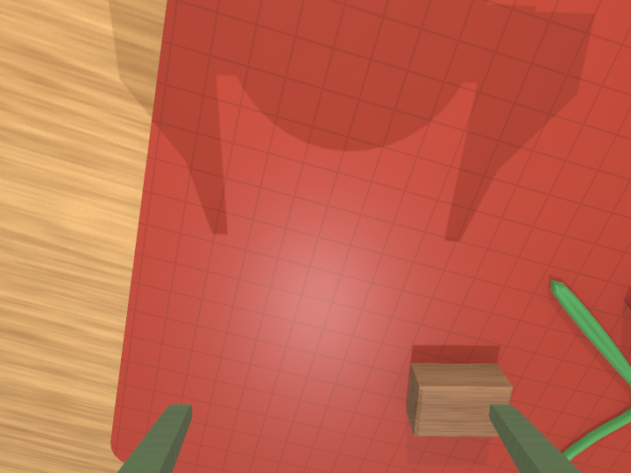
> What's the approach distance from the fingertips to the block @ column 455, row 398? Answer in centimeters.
Approx. 4.1 cm
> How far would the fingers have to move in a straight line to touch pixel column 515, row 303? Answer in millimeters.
Approx. 97 mm
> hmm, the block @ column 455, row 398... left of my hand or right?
Right
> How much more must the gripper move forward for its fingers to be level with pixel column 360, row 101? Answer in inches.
Approx. 2.2 in
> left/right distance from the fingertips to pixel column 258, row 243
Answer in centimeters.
Left by 3.0 cm
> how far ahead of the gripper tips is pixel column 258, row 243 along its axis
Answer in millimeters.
Approx. 58 mm
